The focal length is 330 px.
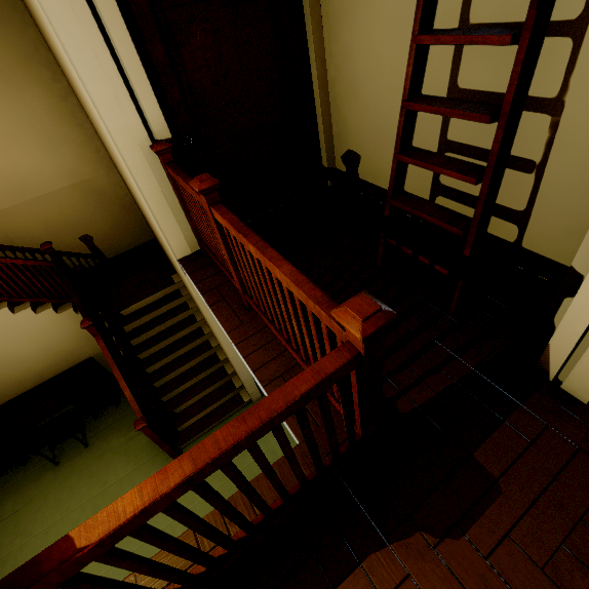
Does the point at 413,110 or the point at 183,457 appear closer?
the point at 183,457

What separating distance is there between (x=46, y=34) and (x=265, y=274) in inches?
133

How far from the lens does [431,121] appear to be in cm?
244

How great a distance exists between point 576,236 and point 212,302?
2.60m

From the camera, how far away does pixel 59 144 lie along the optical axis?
510 cm

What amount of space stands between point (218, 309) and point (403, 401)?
1572mm

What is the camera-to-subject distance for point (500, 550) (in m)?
1.38

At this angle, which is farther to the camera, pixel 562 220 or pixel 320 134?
pixel 320 134

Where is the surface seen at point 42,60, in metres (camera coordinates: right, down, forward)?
(-3.49, -3.26, 4.52)

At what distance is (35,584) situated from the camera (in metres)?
0.80

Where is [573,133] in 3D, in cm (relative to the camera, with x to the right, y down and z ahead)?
(155, -89, 175)

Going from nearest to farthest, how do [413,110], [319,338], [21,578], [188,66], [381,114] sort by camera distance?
[21,578]
[319,338]
[413,110]
[188,66]
[381,114]

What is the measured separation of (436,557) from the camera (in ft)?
4.60

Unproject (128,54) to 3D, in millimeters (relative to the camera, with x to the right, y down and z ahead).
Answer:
(-1167, -1695, 2285)

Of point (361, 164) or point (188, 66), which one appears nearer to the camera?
point (188, 66)

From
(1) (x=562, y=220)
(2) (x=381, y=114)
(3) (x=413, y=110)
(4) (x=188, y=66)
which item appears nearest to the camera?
(3) (x=413, y=110)

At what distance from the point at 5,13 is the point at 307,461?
6.27 m

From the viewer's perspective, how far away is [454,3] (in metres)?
1.90

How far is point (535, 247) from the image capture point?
7.41ft

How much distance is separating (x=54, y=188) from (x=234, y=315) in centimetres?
479

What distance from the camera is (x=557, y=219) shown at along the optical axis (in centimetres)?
204

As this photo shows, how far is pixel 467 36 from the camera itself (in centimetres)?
144

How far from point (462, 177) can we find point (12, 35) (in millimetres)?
5913
